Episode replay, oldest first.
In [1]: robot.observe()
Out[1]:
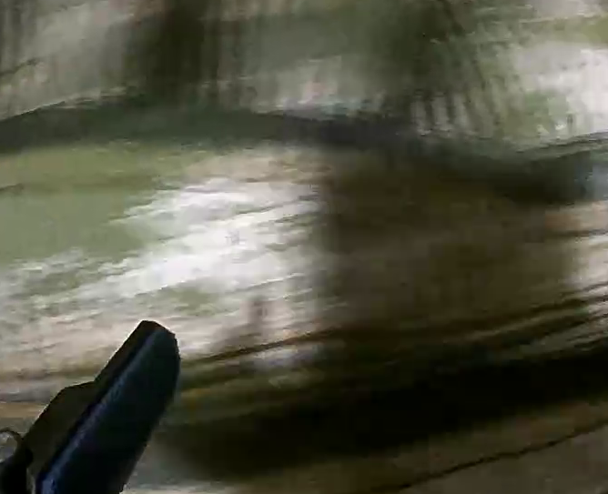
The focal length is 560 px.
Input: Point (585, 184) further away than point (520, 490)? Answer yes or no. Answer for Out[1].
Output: Yes
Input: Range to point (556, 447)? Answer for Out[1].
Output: Roughly 158 millimetres
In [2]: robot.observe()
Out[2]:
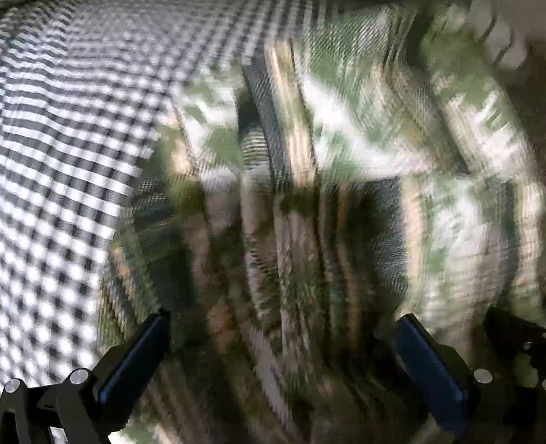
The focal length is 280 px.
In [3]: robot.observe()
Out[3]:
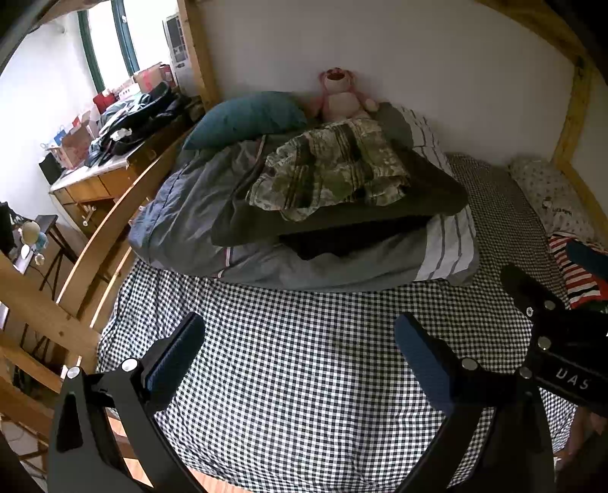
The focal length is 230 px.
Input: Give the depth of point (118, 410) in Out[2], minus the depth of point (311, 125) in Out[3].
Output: -1163 millimetres
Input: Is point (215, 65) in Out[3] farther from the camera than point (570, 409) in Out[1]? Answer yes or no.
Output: Yes
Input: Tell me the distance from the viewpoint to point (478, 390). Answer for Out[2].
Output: Roughly 51 millimetres
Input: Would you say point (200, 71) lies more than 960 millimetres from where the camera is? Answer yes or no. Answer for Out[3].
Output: Yes
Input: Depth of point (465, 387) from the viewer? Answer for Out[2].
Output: Roughly 54 millimetres
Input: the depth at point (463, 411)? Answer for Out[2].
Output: Roughly 48 millimetres
